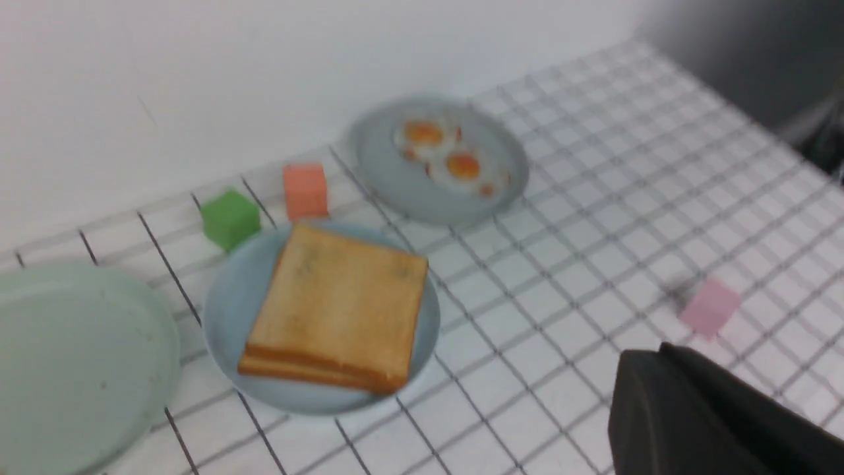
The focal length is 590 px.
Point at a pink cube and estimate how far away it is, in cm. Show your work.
Pixel: (713, 305)
Edge pixels: (694, 330), (727, 288)
Size in pixels = √((727 − 694)² + (330 − 288)²) = 53 px
True size ≈ 4.9 cm
Distance = focal length × true size / size in pixels = 590 × 4.9 / 53 = 54.5 cm
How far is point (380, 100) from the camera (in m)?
0.650
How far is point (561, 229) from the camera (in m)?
0.635
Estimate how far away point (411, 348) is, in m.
0.450
